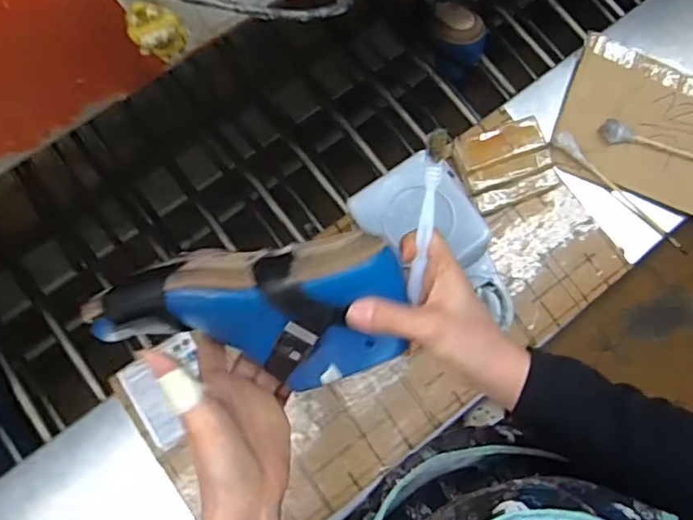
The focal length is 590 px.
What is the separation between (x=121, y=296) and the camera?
0.441m

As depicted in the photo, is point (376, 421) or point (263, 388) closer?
point (263, 388)

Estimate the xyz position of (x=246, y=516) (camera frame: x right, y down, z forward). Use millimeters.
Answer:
(-55, 151, 396)

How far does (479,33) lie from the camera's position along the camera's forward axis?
26.52 inches

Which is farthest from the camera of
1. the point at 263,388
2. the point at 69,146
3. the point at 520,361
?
the point at 69,146

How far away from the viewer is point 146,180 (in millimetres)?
1099

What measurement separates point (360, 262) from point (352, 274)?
1.0 centimetres

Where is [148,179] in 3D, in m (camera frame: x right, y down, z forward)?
(-0.328, -0.145, 1.098)

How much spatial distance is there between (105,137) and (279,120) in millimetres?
277

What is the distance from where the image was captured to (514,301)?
2.054 ft

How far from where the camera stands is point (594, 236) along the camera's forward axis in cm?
62.0

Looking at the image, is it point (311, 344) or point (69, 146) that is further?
point (69, 146)

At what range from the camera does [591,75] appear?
64.8 cm

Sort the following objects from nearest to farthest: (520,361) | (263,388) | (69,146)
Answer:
1. (520,361)
2. (263,388)
3. (69,146)

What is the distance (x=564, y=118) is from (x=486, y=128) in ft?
0.325

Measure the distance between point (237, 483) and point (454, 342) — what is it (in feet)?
0.508

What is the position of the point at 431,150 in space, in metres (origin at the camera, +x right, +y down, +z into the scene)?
(0.063, -0.081, 0.424)

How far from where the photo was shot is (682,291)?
1351 mm

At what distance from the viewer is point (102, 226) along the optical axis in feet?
3.620

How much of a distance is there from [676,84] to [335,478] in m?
0.584

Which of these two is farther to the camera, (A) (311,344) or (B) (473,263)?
(B) (473,263)

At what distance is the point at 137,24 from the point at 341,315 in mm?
218

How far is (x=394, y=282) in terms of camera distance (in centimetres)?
41.3
